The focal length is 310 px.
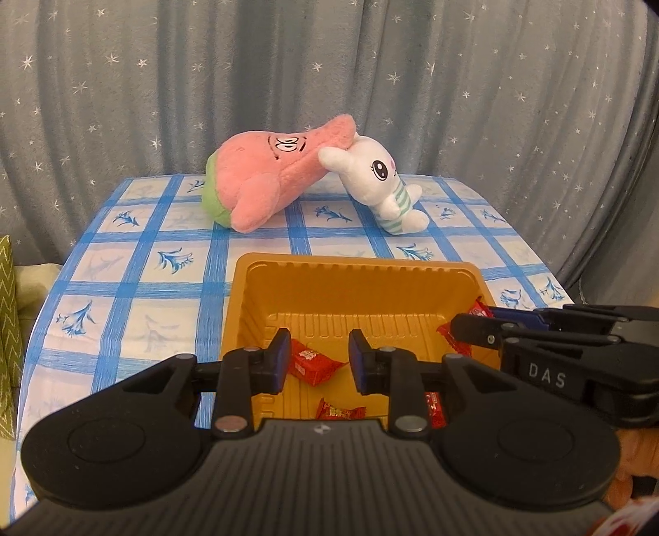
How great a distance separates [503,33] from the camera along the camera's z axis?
48.3 centimetres

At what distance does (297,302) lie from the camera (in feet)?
1.079

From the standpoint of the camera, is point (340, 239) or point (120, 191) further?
point (120, 191)

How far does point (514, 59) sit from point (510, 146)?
9.74 inches

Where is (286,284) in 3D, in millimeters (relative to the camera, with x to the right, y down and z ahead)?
(-36, 24, 316)

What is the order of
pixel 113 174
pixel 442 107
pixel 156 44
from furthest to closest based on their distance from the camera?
pixel 442 107 > pixel 113 174 > pixel 156 44

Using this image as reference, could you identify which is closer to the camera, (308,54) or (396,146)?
(308,54)

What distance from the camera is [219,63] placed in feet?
1.595

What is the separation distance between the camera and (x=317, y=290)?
1.061 ft

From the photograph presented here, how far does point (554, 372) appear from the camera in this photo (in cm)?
9.3

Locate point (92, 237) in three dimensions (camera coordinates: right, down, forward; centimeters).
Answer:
(-36.8, -3.7, 39.3)

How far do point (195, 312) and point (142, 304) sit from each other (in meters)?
0.072

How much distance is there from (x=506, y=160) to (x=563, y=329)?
0.740 metres

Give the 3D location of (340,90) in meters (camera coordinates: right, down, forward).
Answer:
(0.036, -0.321, 0.515)

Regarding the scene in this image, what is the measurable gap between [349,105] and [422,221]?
0.302 meters

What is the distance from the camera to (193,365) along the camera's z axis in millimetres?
88

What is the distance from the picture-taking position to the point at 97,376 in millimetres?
241

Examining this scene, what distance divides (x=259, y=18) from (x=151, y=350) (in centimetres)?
61.5

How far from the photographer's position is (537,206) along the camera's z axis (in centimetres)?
91.0

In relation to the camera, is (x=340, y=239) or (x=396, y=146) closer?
(x=340, y=239)

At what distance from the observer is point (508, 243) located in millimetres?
503

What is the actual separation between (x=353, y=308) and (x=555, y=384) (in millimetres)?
256

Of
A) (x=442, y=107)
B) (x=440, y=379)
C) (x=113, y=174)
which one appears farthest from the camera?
(x=442, y=107)
